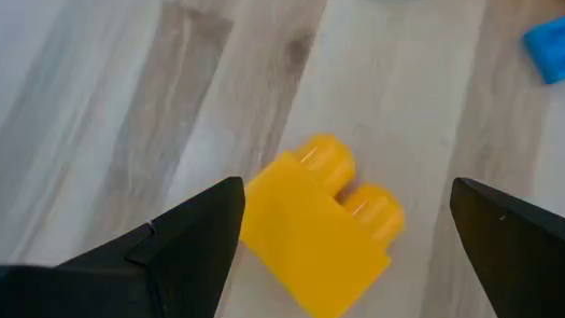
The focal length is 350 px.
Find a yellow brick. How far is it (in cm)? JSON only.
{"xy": [320, 223], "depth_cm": 14.0}
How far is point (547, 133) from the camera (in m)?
0.195
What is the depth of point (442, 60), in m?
0.198
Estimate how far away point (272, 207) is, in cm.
14.1
